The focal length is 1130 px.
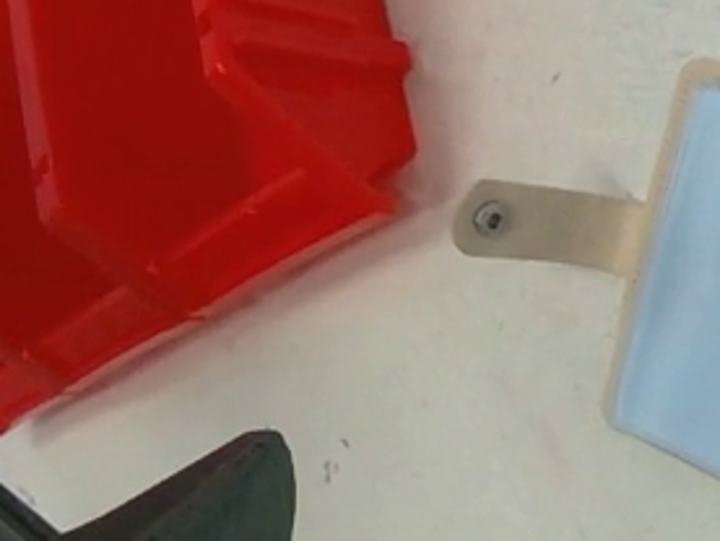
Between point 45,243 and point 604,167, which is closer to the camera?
point 604,167

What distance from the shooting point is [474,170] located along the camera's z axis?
367 mm

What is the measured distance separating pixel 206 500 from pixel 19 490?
0.58m

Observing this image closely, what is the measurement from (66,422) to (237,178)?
0.22 m

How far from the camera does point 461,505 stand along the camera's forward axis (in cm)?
37.1

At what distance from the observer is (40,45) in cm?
43.5

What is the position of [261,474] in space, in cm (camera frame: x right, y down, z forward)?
(-1.1, 2.4, 13.8)

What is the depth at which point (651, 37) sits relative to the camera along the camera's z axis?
1.008 ft

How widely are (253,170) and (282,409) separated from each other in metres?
0.10

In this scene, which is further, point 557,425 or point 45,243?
point 45,243

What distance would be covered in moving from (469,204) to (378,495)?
140mm

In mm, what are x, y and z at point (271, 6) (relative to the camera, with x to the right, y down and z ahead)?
(-24, -79, 353)

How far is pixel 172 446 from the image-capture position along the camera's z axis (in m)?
0.53

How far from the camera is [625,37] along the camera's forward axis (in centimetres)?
31.5

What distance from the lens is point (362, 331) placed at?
16.32 inches

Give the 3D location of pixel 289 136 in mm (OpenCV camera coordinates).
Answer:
(-19, -40, 349)

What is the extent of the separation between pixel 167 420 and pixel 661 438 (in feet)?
0.95

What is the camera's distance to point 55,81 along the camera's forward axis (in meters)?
0.43

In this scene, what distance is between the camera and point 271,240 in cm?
39.7

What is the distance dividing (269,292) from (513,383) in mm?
141
